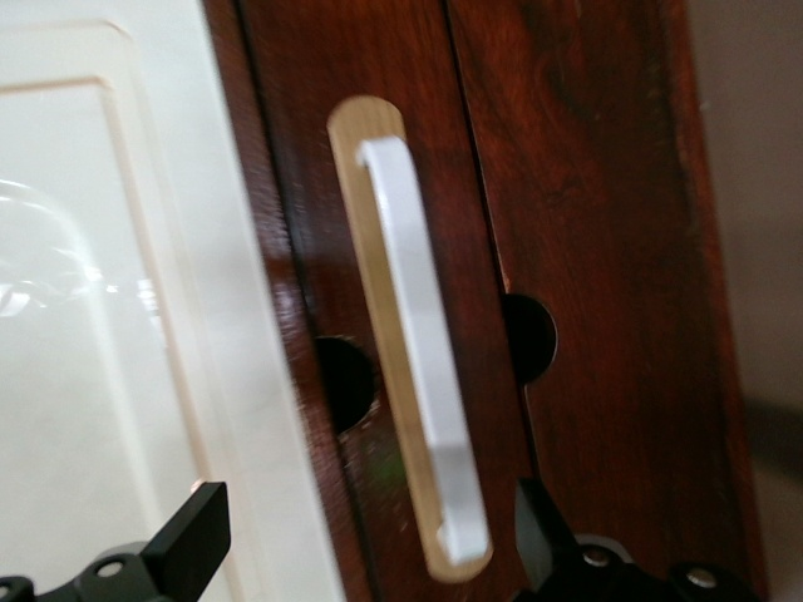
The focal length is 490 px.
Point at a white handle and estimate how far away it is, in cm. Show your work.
Pixel: (420, 401)
Opposite edges: (380, 138), (473, 559)
Size in pixels = √((473 − 380)² + (559 − 138)²) = 431 px
Actual size ≈ 16.5 cm
Distance = focal length × actual size / size in pixels = 490 × 16.5 / 431 = 18.8 cm
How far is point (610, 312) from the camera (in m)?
0.220
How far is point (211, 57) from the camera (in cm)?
18.5
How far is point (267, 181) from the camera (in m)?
0.193
